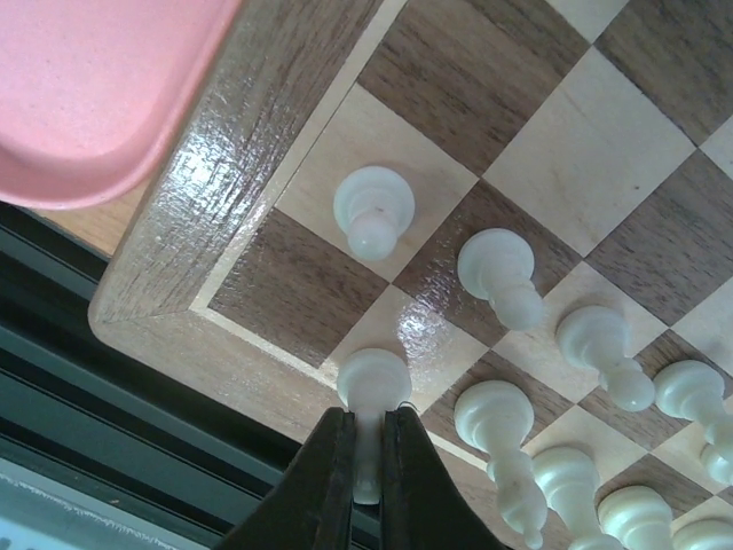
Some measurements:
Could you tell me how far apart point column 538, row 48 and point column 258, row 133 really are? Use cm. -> 5.4
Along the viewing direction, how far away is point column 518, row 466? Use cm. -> 9.7
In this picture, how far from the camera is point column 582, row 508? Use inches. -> 4.5
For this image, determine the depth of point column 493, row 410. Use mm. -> 110
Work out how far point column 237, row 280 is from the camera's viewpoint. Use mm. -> 101
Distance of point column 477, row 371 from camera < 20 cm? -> Yep
